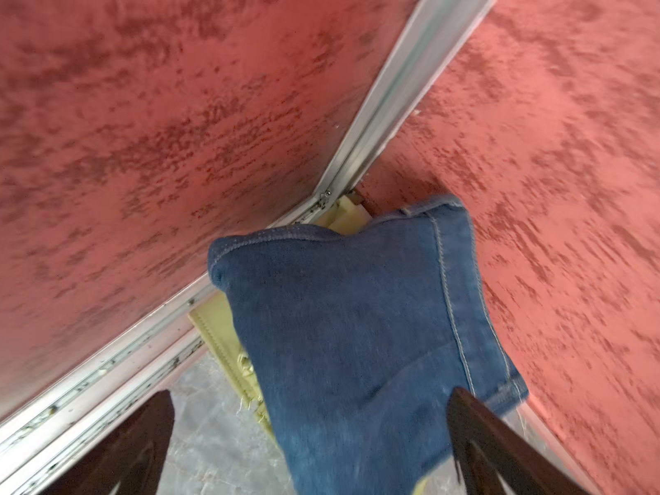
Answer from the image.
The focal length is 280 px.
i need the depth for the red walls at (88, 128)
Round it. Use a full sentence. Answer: The red walls at (88, 128) appears at a camera distance of 8 cm.
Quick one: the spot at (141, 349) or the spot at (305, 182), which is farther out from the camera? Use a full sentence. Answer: Of the spot at (305, 182) and the spot at (141, 349), the camera is farther from the spot at (305, 182).
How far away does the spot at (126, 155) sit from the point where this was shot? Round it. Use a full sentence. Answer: The camera sees the spot at (126, 155) at a depth of 10 cm.
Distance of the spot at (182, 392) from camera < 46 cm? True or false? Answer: true
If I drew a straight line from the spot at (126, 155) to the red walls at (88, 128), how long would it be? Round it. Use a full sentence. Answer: A straight line from the spot at (126, 155) to the red walls at (88, 128) would be 2 cm long.
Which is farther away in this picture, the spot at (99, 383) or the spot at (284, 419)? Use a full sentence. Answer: Of the pair the spot at (99, 383) and the spot at (284, 419), the one farther out is the spot at (99, 383).
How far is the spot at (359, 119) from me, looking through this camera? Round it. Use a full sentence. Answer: Relative to the camera, the spot at (359, 119) sits at a depth of 27 cm.
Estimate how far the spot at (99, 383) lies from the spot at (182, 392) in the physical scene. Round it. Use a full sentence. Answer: The 3D distance between the spot at (182, 392) and the spot at (99, 383) comes to 8 cm.
